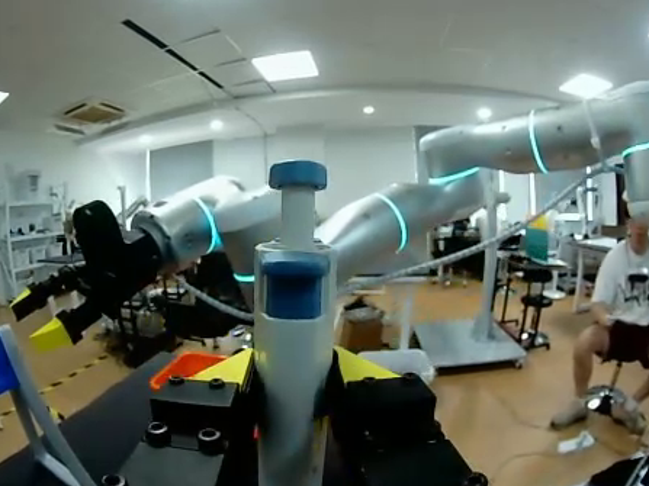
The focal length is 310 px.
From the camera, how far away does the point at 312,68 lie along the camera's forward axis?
2.86 meters

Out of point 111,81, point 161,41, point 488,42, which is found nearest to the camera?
point 161,41

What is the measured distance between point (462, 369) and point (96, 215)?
2.28 metres

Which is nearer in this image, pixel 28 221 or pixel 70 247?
pixel 28 221

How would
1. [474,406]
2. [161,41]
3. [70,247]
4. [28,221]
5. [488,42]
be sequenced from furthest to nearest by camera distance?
[70,247]
[28,221]
[488,42]
[161,41]
[474,406]

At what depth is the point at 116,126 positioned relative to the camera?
3.70m

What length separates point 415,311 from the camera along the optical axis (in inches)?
126.76

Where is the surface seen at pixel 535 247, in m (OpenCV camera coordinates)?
(1.703, 0.046, 2.063)

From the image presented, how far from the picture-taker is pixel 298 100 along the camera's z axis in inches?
145.61

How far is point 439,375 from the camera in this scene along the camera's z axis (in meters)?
1.89

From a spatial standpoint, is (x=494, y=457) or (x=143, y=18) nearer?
(x=494, y=457)

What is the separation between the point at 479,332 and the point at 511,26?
253.0cm

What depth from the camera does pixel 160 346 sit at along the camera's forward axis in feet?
7.33

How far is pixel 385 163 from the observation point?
5114 mm

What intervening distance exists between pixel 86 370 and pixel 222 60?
301.3cm

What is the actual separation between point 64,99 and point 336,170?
14.100 feet

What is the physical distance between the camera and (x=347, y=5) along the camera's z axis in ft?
5.77

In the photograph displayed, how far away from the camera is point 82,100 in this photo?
2.53m

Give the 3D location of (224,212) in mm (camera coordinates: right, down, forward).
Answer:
(-123, -38, 365)

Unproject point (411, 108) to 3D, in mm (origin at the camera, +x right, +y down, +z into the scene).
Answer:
(1303, -1932, 4050)

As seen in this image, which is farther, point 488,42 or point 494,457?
point 488,42

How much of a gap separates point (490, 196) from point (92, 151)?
603.5 cm

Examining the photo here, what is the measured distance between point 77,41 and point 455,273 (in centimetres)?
544.9
